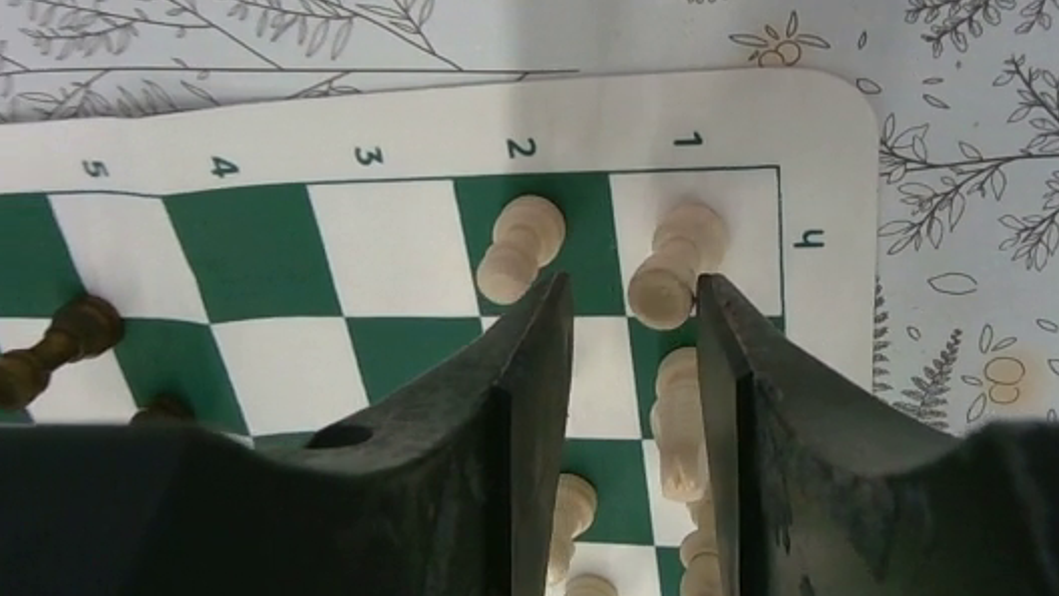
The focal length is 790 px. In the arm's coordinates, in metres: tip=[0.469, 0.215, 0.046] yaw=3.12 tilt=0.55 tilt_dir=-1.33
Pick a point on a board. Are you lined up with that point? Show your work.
Board: at (249, 245)
Spot straight below the gripper: (646, 247)
Offset right in the picture ≈ -0.103 m
Offset up in the picture ≈ -0.009 m
Picture right, in the arm's axes = (cos(yaw), sin(yaw)) = (cos(3.12), sin(3.12)) = (-1.000, 0.022)
Picture up, in the arm's axes = (-sin(yaw), cos(yaw)) = (-0.022, -1.000)
Move = offset right × picture right + offset up × picture up = -0.103 × (-1.000, 0.022) + (-0.009) × (-0.022, -1.000) = (0.103, 0.007) m
Target = tip + move = (0.469, 0.215) + (0.103, 0.007) = (0.572, 0.222) m
Length of the move = √(0.103² + 0.007²) = 0.103 m
Lined up (within 0.02 m)? 0.103 ≥ 0.02, so no
